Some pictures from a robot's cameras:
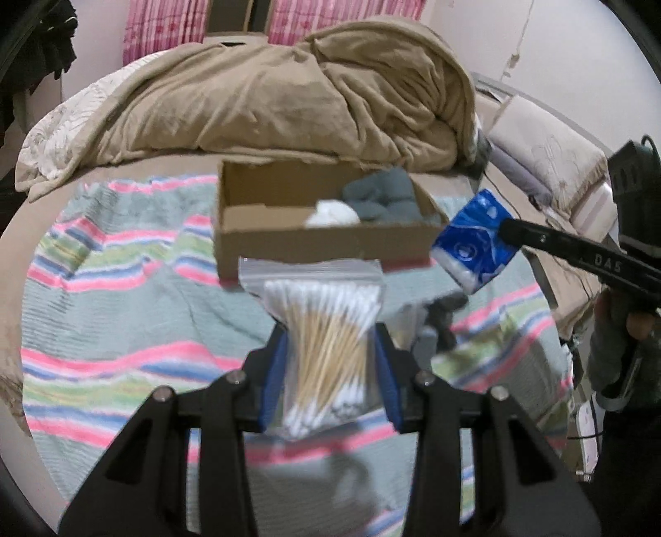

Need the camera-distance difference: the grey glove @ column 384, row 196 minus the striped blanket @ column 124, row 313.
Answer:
Around 0.133m.
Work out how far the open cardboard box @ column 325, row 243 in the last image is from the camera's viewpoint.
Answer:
Around 0.229m.
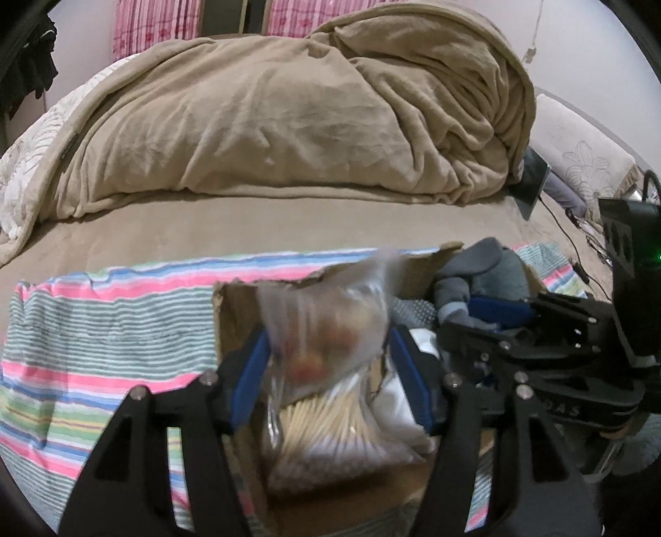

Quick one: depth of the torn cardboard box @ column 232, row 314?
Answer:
Around 0.127m.
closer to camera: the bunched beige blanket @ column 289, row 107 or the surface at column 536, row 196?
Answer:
The bunched beige blanket @ column 289, row 107.
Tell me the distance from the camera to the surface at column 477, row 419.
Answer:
Around 0.054m.
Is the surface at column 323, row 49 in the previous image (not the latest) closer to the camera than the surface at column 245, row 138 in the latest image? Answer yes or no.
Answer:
No.
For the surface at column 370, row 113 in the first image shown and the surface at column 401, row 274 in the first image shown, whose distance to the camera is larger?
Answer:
The surface at column 370, row 113 in the first image shown.
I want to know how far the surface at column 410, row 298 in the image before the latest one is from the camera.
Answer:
Around 0.272m.
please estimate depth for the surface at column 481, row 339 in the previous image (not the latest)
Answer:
Around 0.247m.
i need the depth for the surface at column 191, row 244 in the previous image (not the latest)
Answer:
Around 0.237m.
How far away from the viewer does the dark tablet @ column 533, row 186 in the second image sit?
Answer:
Around 0.491m.
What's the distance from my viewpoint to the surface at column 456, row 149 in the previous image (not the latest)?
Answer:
Around 0.642m.
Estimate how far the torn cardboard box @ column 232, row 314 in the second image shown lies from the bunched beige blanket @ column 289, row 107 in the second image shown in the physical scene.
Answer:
Around 0.269m.
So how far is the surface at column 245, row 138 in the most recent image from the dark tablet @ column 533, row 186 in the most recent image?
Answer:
Around 0.692m.
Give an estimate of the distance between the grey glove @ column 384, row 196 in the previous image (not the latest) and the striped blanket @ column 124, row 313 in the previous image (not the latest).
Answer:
Around 0.333m.
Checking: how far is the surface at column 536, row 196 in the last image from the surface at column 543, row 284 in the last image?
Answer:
Around 0.492m.
